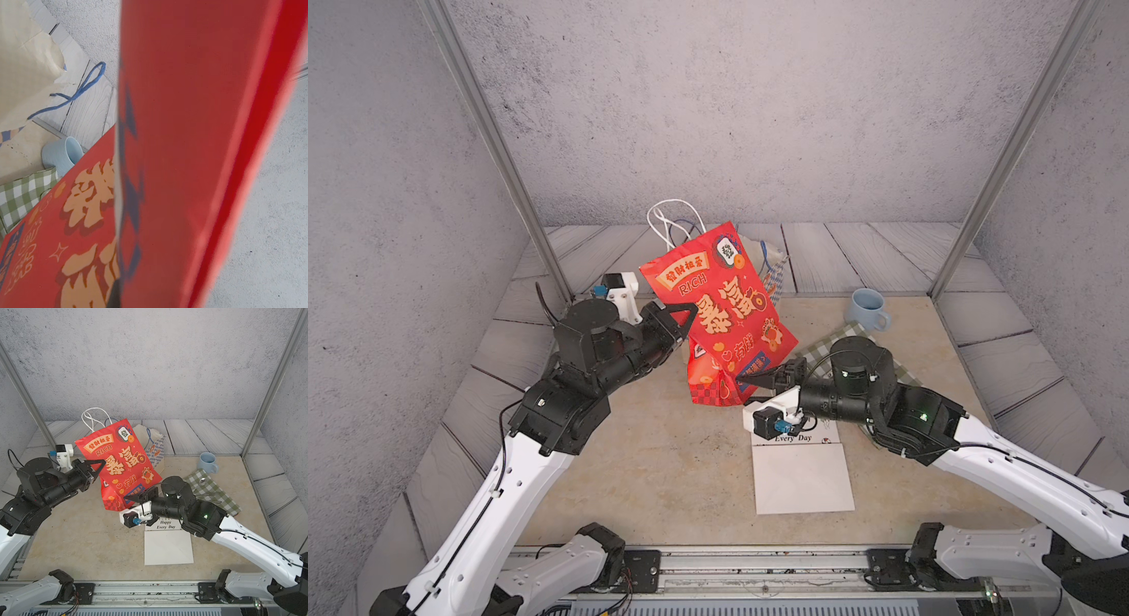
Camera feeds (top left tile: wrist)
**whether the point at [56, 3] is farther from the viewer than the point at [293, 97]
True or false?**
false

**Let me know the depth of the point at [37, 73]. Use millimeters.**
approx. 426mm

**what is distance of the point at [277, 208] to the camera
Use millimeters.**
approx. 745mm

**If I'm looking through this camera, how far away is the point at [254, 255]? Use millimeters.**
approx. 730mm

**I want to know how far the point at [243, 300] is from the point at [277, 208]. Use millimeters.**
approx. 248mm

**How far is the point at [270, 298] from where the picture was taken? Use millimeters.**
approx. 692mm

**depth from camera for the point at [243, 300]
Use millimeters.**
approx. 709mm

